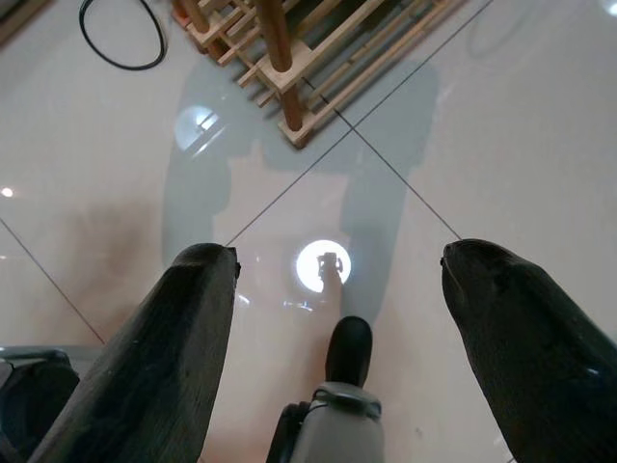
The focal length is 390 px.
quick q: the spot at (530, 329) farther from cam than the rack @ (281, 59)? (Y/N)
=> N.
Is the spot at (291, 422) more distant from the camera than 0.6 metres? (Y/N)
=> N.
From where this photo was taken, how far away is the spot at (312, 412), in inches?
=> Somewhere near 11.5 inches.
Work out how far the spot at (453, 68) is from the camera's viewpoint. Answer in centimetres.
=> The camera is 68.2 centimetres from the spot at (453, 68).
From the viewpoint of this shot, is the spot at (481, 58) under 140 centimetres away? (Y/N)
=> Y.
